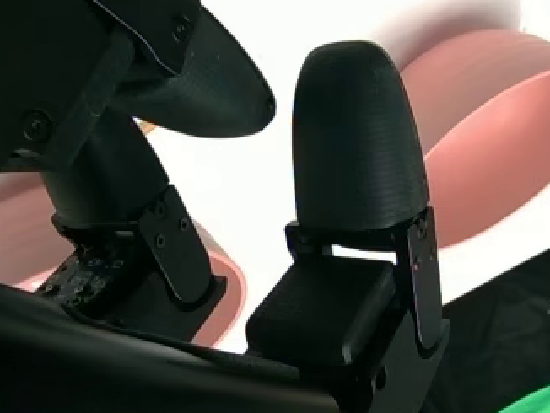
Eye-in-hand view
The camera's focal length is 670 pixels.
Question: distance camera the surface at [444, 36]
In m, please.
Answer: Around 0.306 m

Question: So which is further, the surface at [527, 339] or the surface at [463, 258]?
Answer: The surface at [527, 339]

Question: For the surface at [491, 206] and the surface at [464, 412], whose distance to the camera is larger?
Answer: The surface at [464, 412]

Question: How far into the scene is the surface at [351, 29], counting from the camera? In m, please.
Answer: Around 0.277 m

Question: Judge whether the surface at [456, 189] lies more than 0.14 m away from the camera.
Answer: Yes

Question: Distance from the surface at [351, 29] to the surface at [527, 339]? In m, please.
Answer: Around 0.633 m

Question: Distance from the surface at [464, 412] to the surface at [456, 189]? In m, please.
Answer: Around 0.518 m

